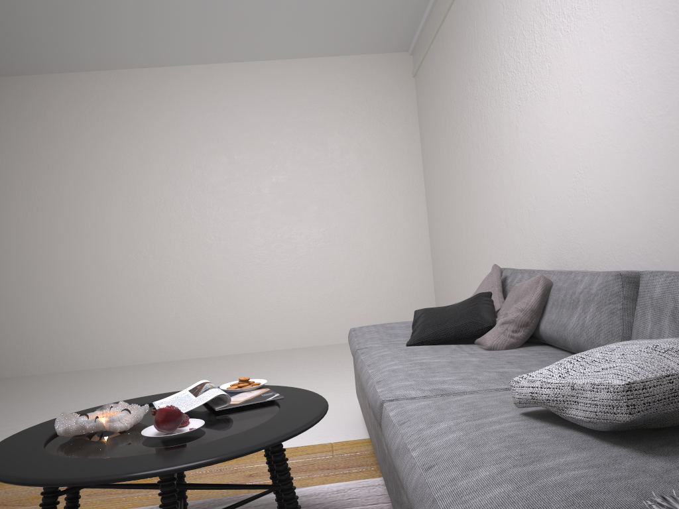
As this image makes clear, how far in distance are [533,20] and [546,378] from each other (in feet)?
8.31

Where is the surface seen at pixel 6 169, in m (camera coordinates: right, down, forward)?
(-3.81, -0.92, 6.29)

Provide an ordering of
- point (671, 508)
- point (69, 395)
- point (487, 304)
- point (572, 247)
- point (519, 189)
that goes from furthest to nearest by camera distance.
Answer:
1. point (69, 395)
2. point (519, 189)
3. point (572, 247)
4. point (487, 304)
5. point (671, 508)

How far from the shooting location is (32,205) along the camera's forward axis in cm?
630

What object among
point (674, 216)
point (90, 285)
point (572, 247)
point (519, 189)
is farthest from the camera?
point (90, 285)

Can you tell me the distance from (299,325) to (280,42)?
9.86 feet

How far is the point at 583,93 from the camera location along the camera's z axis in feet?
8.99

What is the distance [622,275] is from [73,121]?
616cm

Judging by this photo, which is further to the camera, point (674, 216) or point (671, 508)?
point (674, 216)

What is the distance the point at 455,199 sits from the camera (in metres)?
5.32

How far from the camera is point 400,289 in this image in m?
6.60

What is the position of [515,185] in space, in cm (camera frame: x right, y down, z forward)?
(97, -44, 375)

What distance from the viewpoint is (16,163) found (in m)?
6.30

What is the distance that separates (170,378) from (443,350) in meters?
3.50

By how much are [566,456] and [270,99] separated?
600cm

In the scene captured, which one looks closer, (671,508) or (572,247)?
(671,508)

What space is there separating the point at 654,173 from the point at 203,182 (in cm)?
512

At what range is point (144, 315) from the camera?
6371mm

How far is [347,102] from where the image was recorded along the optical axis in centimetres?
661

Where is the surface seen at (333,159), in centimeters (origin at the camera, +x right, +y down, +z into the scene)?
(-33, -107, 658)

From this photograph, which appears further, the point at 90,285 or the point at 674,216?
the point at 90,285

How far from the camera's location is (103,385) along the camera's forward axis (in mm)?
5191

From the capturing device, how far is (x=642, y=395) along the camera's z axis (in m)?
1.08
